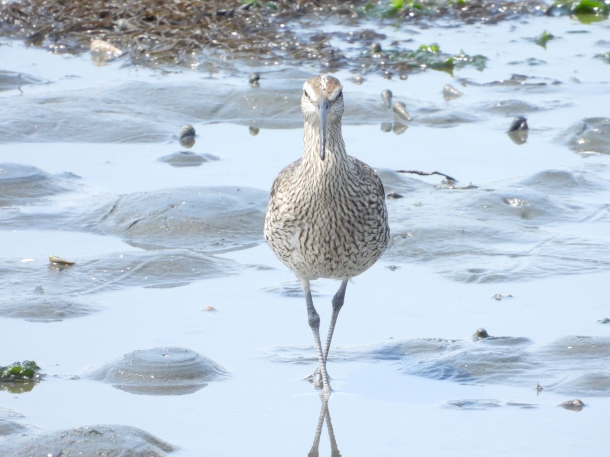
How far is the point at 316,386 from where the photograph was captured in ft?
22.1

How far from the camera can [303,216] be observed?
21.9ft

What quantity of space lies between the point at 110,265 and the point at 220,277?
81cm

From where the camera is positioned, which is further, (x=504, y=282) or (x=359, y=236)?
(x=504, y=282)

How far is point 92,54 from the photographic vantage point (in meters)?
14.0

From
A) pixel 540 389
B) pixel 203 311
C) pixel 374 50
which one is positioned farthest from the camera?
pixel 374 50

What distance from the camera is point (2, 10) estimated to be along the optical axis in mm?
15155

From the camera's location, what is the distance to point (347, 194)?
6.66 m

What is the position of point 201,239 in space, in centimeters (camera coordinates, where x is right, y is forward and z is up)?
(-82, 882, -9)

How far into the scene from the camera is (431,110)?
1183 cm

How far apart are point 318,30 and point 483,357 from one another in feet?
29.3

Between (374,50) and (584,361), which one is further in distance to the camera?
(374,50)

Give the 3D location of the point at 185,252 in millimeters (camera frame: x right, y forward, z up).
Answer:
(-895, 8364, -181)

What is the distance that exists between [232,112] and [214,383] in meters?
5.74

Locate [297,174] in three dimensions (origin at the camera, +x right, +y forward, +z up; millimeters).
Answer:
(-43, 6782, 327)

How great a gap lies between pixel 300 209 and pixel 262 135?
15.5ft

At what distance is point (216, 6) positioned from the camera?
14634 mm

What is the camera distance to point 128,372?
258 inches

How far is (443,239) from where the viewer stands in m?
8.71

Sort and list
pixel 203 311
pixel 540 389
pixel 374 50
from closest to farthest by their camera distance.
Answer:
pixel 540 389 → pixel 203 311 → pixel 374 50

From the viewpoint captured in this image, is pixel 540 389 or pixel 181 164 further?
pixel 181 164

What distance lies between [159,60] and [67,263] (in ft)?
19.3

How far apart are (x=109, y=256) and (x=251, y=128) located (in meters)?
3.57
